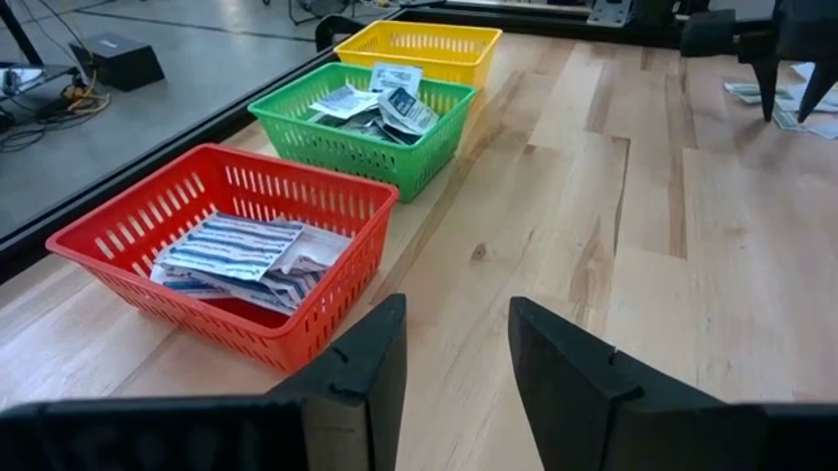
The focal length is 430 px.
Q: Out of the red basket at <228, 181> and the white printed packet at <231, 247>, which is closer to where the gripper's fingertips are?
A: the white printed packet
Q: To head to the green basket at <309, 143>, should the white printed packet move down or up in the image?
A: up
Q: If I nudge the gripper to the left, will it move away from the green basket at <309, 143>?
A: no
